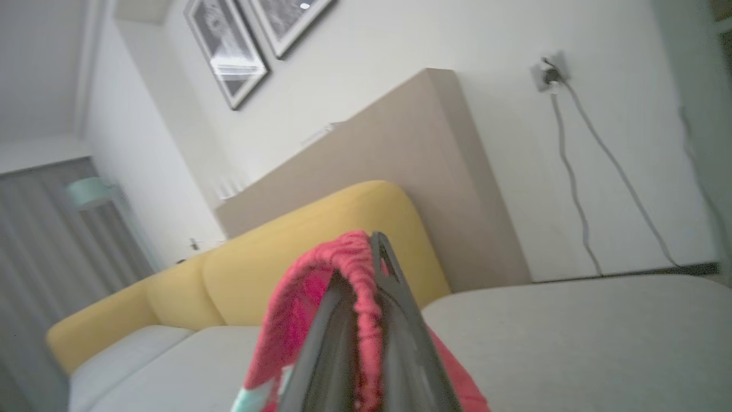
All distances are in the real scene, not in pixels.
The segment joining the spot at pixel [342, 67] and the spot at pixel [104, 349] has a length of 237.1 cm.
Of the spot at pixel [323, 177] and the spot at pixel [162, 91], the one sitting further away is the spot at pixel [162, 91].
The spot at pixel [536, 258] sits 106.1 cm from the camera.
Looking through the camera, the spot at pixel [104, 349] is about 182.4 cm away.
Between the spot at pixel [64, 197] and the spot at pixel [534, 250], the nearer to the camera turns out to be the spot at pixel [534, 250].
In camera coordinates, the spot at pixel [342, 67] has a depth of 119.0 cm.
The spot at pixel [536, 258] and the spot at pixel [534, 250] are 3.2 cm apart.
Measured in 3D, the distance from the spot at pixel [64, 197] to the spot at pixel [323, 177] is 319.4 cm.
